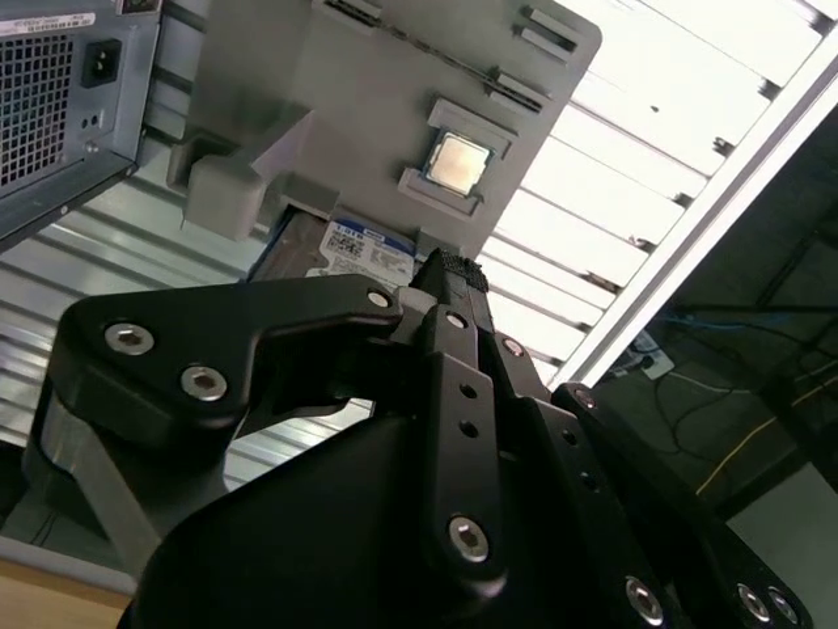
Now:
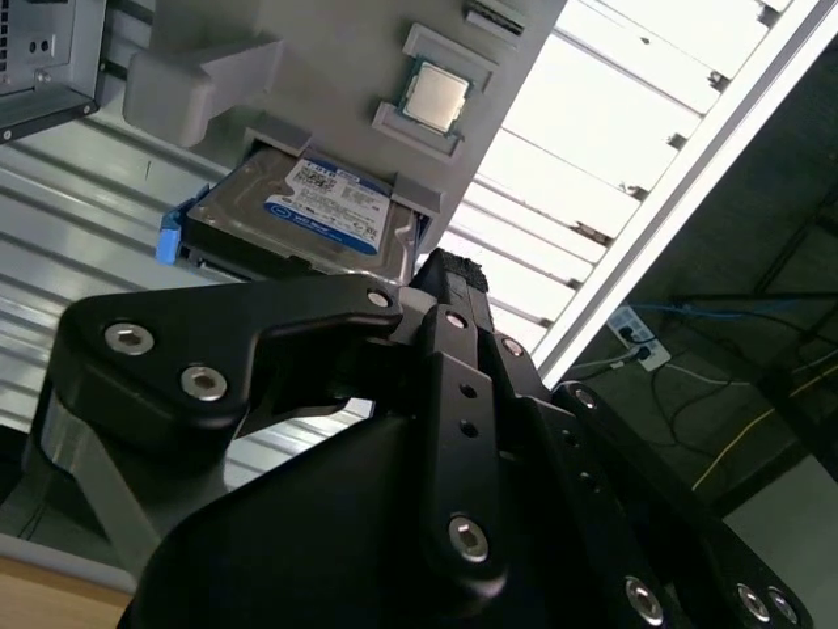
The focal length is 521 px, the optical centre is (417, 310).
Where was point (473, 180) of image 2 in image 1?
[491, 234]
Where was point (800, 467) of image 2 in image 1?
[800, 474]
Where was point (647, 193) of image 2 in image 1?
[655, 246]
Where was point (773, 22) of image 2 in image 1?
[774, 96]
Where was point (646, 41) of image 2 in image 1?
[655, 109]
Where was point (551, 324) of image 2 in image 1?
[563, 363]
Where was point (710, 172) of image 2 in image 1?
[715, 228]
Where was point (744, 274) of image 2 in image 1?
[746, 286]
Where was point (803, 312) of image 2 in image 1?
[804, 323]
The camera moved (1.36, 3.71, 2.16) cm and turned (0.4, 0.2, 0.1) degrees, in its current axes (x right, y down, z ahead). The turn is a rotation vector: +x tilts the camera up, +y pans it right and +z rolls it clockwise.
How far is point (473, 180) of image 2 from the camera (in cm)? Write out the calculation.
Match in image 1: (491, 234)
Lens distortion: small
With the camera's turn undone = (491, 234) rotated by (-0.4, -0.2, -0.1) degrees = (489, 238)
Disparity in y = 238 − 180 = 58 px
Pixels from centre = 238 − 310 = -72 px
Depth = (focal length × move down − pixels from centre × move ahead) / disparity = (521 × 3.71 − (-72) × 2.16) / 58 = (1932.91 − (-155.52)) / 58 = 2088.43 / 58 = 36.0 cm
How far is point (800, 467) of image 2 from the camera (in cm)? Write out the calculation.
Match in image 1: (800, 474)
Lens distortion: small
With the camera's turn undone = (800, 474) rotated by (-0.4, -0.2, -0.1) degrees = (798, 477)
Disparity in y = 477 − 467 = 10 px
Pixels from centre = 477 − 310 = 167 px
Depth = (focal length × move down − pixels from centre × move ahead) / disparity = (521 × 3.71 − 167 × 2.16) / 10 = (1932.91 − 360.72) / 10 = 1572.19 / 10 = 157.2 cm
